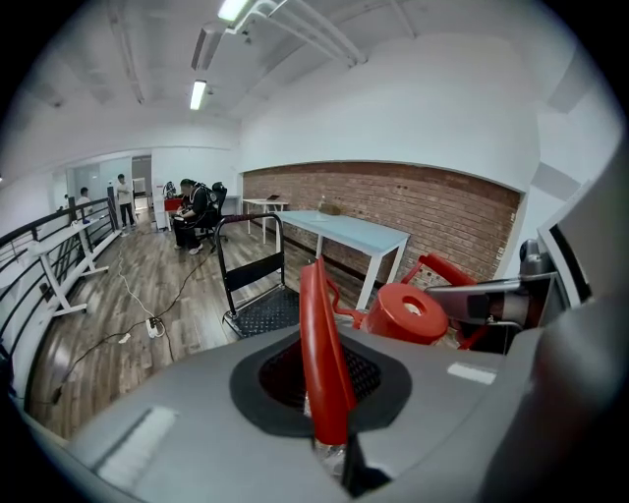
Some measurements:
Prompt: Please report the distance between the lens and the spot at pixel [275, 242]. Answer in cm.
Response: 276 centimetres.

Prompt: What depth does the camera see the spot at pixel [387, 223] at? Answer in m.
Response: About 1.47 metres from the camera.

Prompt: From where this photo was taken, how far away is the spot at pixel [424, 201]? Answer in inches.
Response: Close to 46 inches.

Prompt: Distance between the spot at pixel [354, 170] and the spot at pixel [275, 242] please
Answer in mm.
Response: Around 1853 millimetres.

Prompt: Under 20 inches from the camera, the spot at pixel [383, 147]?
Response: no

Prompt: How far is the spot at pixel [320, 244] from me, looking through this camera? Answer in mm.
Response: Its depth is about 2179 millimetres.

